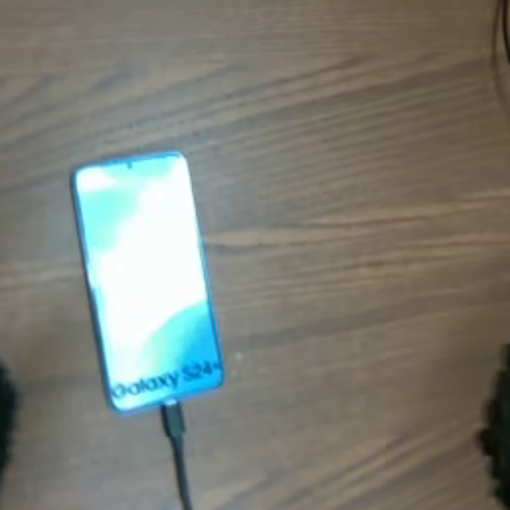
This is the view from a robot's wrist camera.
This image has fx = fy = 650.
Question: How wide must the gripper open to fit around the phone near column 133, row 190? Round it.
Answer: 8 cm

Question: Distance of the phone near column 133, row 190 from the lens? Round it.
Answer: 43 cm

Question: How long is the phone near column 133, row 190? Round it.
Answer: 16 cm

